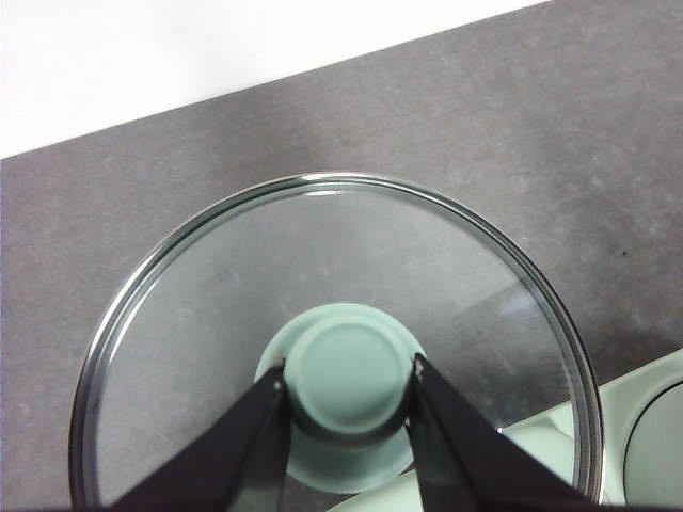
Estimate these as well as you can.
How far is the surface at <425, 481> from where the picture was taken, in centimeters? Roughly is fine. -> 10 cm.
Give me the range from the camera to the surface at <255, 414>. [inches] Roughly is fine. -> 4 in.
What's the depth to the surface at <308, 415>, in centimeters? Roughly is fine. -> 10 cm.
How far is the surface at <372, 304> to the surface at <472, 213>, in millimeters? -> 200 mm.
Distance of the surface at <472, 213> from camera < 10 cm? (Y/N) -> N.
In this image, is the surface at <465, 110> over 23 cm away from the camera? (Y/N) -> Y.
